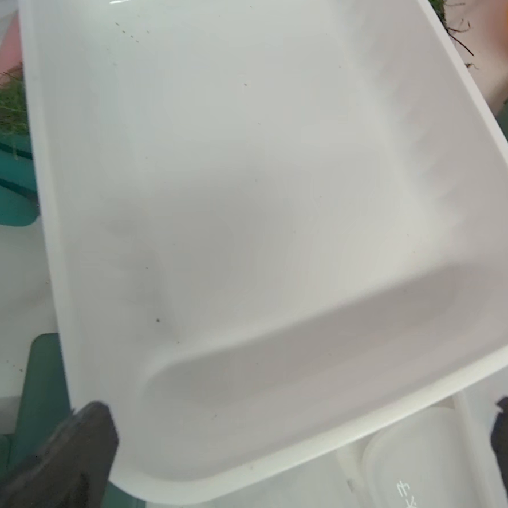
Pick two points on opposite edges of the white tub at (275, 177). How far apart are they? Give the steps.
True size: about 25.3 cm
Edges: (46, 245), (462, 65)
Size in the image = sqrt((462 - 46)^2 + (245 - 65)^2) = 453 px
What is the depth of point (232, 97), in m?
0.306
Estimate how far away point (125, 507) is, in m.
0.208
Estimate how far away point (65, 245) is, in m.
0.194
